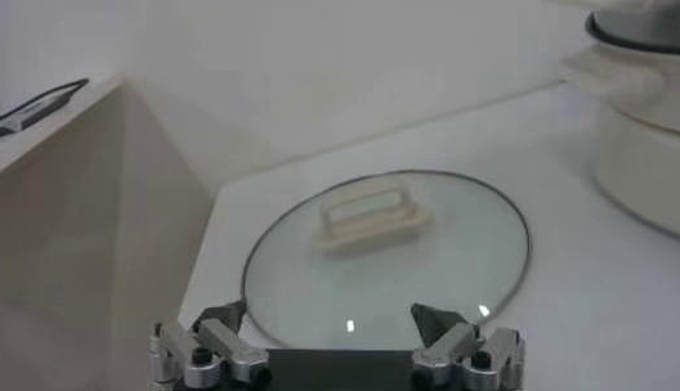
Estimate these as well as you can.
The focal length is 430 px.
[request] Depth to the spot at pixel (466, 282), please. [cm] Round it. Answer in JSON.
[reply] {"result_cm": 35}
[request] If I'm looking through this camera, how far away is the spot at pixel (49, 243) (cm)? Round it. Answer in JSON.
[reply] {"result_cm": 67}
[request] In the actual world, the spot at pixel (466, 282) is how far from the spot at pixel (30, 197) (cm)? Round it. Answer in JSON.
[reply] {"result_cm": 65}
